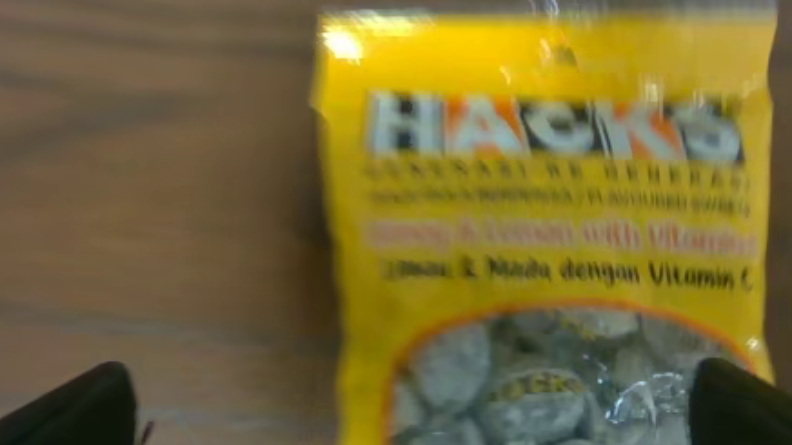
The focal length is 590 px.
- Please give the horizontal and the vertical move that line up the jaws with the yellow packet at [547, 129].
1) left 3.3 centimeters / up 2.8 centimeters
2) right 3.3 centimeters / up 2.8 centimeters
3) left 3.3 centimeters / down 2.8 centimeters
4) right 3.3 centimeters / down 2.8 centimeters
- 2)
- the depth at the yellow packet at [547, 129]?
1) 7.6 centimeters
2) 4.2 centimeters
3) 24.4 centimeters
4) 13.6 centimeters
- 4)
